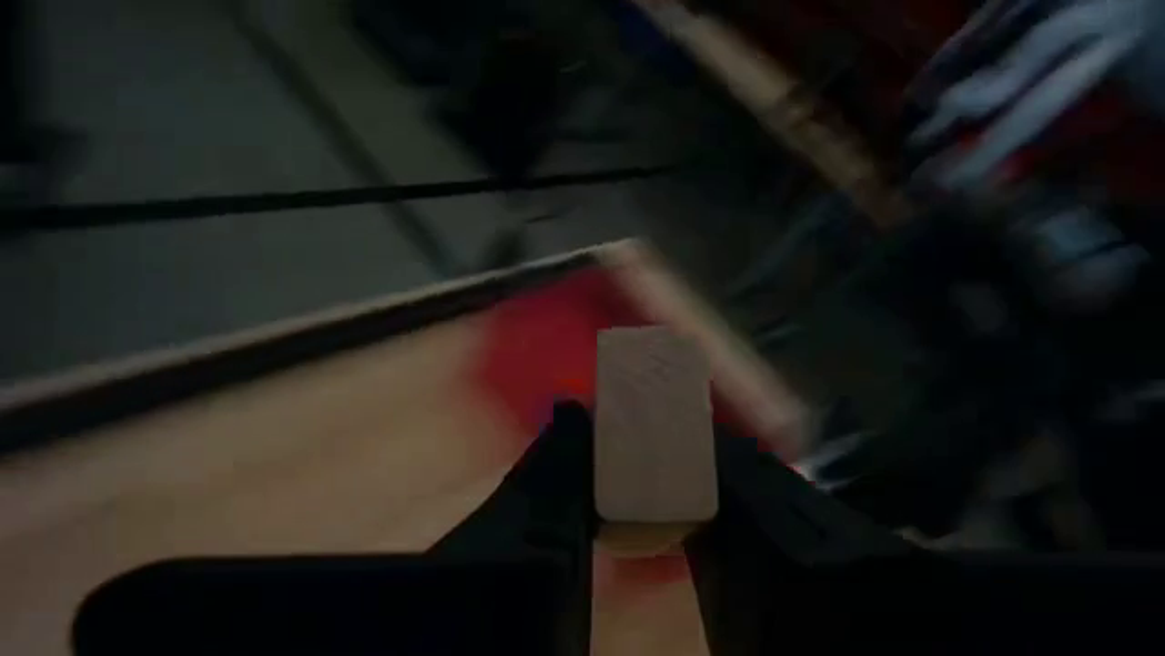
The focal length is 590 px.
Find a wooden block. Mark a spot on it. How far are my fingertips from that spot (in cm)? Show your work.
Where the fingertips would meet: pixel (641, 437), depth ≈ 11.0 cm
Wooden block: pixel (652, 403), depth ≈ 8.0 cm
Forward = object depth − fingertip depth = 8.0 − 11.0 = -3.0 cm
Right of the fingertips ≈ -0.1 cm
Down from the fingertips ≈ -1.0 cm
Total distance = √(forward² + right² + down²) = √((-3.0)² + (-0.1)² + (-1.0)²) = 3.2 cm
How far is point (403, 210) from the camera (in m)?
2.004
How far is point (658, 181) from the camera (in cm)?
335.2
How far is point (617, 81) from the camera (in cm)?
335.5
